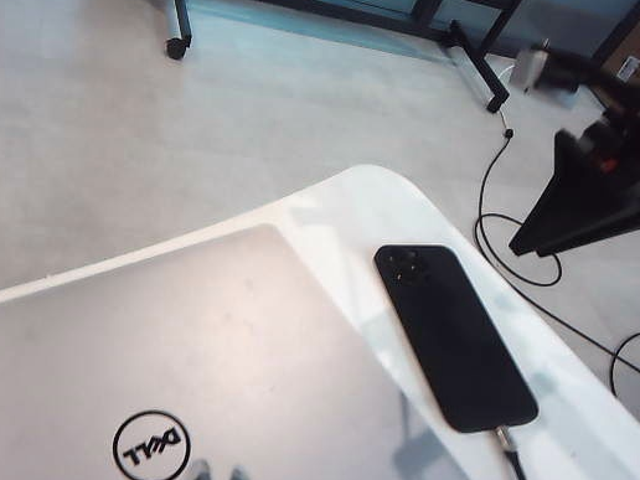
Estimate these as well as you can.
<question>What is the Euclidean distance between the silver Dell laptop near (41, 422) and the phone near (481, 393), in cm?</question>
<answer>29.2</answer>
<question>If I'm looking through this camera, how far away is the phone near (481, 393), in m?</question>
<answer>0.405</answer>
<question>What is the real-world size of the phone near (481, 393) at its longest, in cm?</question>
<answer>16.1</answer>
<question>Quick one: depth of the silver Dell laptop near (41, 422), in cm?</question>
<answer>28.8</answer>
